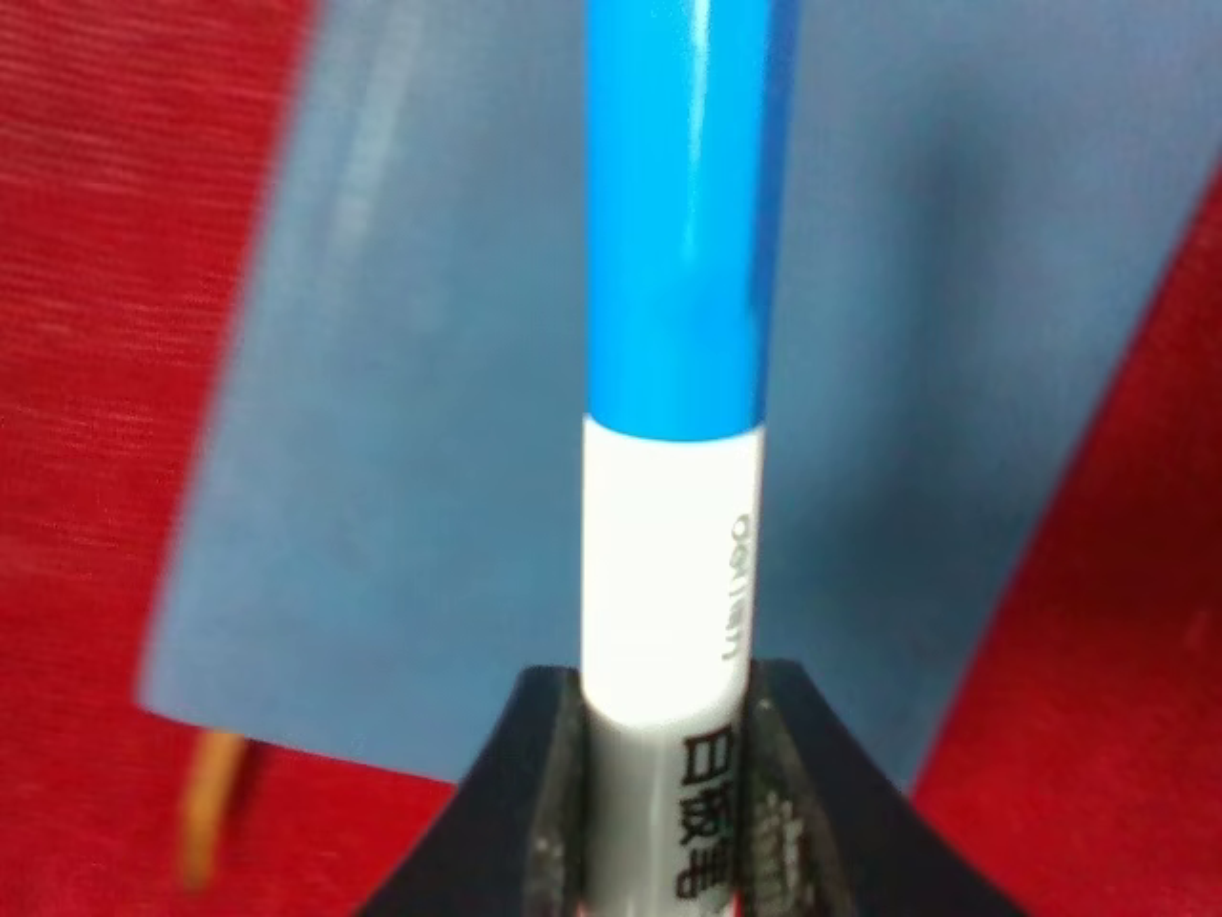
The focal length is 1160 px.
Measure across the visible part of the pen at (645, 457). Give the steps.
True size ~ 1.5 cm
Endpoints: (583, 457), (762, 459)
Size in pixels = sqrt((762 - 583)**2 + (459 - 457)**2) = 179 px
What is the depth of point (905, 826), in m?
0.085
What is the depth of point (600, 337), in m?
0.095
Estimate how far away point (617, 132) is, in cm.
8.7
